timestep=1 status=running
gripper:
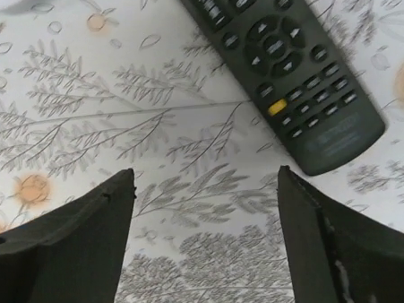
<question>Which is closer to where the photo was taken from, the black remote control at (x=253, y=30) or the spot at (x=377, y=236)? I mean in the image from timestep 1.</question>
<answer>the spot at (x=377, y=236)</answer>
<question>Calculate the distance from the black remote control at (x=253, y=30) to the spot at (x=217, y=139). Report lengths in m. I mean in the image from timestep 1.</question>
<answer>roughly 0.063 metres</answer>
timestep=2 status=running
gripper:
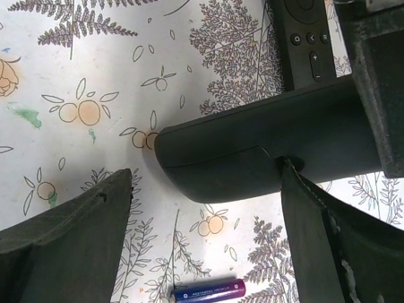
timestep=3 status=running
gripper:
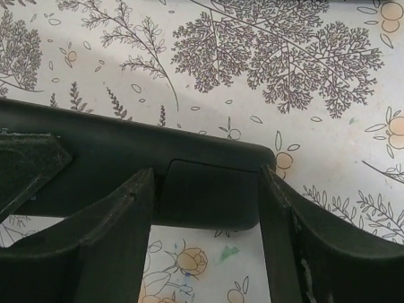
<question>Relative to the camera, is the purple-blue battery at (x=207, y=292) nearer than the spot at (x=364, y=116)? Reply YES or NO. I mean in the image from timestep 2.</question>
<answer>NO</answer>
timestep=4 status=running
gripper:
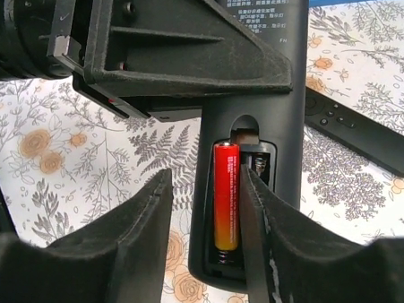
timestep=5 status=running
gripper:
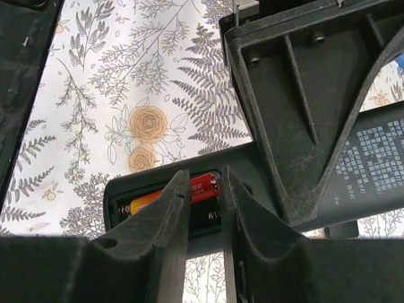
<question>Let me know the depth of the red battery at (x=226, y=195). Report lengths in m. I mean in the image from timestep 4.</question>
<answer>roughly 0.142 metres</answer>
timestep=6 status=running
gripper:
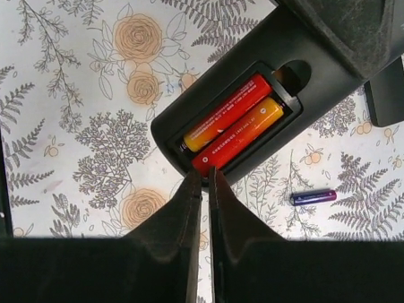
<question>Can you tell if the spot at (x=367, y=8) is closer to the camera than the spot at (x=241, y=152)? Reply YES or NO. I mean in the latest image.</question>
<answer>YES</answer>
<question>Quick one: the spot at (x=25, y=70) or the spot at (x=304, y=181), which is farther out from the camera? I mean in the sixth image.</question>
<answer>the spot at (x=304, y=181)</answer>
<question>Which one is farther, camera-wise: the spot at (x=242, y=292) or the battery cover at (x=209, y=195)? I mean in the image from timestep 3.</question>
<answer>the spot at (x=242, y=292)</answer>
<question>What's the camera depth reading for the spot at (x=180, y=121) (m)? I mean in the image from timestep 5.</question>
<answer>roughly 0.378 metres</answer>
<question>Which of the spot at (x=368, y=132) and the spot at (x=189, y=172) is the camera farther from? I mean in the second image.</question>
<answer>the spot at (x=189, y=172)</answer>
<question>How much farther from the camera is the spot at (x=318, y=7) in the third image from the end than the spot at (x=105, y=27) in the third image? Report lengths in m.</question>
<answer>0.222 metres</answer>
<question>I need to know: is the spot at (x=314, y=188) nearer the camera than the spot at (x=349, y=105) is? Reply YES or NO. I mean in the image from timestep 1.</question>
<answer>YES</answer>
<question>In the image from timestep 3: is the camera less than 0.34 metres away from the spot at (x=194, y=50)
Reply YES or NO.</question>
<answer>YES</answer>
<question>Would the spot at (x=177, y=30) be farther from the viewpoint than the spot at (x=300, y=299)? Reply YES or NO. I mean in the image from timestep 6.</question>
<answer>YES</answer>
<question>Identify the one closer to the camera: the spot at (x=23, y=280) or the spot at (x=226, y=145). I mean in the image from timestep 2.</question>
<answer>the spot at (x=23, y=280)</answer>
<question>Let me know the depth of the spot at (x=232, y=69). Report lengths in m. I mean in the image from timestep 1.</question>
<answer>roughly 0.163 metres</answer>
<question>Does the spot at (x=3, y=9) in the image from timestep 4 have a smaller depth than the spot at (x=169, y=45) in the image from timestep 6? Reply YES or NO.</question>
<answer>YES</answer>
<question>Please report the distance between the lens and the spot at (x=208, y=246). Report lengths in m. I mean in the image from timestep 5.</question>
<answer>roughly 0.160 metres</answer>
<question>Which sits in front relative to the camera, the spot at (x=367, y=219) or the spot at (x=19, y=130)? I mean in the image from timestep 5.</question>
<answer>the spot at (x=19, y=130)</answer>
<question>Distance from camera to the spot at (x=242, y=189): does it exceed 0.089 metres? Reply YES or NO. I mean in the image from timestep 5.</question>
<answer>YES</answer>
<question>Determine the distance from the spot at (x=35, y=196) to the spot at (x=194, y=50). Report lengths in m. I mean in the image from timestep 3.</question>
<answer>roughly 0.123 metres</answer>
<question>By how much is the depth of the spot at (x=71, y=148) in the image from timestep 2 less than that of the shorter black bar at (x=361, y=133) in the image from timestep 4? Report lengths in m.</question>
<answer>0.167 metres</answer>
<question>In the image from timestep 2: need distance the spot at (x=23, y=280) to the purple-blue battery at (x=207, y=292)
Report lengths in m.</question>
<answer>roughly 0.145 metres</answer>
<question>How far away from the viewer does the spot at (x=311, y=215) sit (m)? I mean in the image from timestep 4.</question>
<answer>roughly 0.323 metres</answer>
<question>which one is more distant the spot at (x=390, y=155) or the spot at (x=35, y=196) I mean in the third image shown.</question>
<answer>the spot at (x=390, y=155)</answer>
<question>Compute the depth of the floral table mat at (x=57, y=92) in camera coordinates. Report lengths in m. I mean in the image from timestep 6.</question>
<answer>roughly 0.283 metres</answer>
